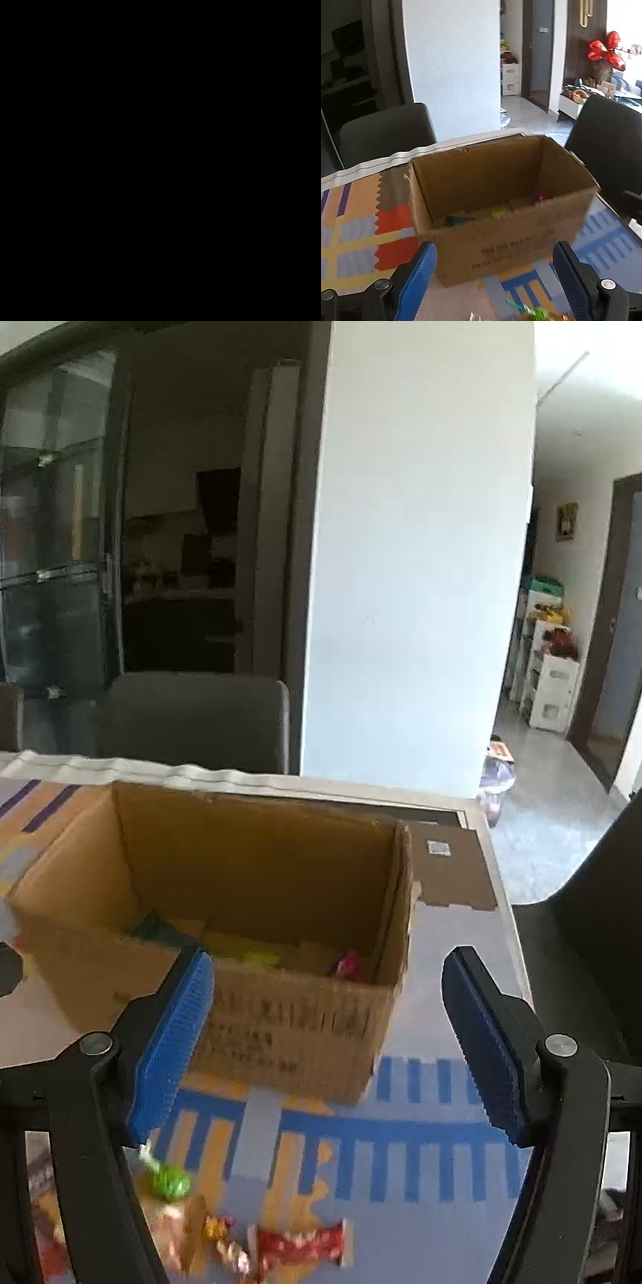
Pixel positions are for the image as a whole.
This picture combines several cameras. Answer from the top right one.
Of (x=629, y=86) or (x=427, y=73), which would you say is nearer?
(x=427, y=73)

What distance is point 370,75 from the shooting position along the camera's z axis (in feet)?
4.275

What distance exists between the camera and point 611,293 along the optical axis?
0.181 feet

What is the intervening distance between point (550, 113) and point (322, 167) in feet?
9.157

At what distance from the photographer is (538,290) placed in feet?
0.842

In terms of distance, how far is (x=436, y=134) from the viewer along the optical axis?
1439 millimetres

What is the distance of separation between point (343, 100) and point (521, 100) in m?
2.981

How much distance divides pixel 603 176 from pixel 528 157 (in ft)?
1.719

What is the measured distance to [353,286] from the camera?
0.261 metres

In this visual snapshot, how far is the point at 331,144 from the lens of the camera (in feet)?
4.204

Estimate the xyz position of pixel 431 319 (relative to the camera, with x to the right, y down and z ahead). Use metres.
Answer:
(-0.078, 0.226, 0.225)

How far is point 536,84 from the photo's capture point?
338.2cm

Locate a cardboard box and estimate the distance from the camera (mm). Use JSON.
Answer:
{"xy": [497, 204], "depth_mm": 400}

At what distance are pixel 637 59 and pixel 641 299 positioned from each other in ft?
11.997

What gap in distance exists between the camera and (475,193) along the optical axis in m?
0.368

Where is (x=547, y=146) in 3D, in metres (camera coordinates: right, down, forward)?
(0.112, -0.027, 0.340)

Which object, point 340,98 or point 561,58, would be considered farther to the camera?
point 340,98

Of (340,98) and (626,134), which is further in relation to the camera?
(340,98)
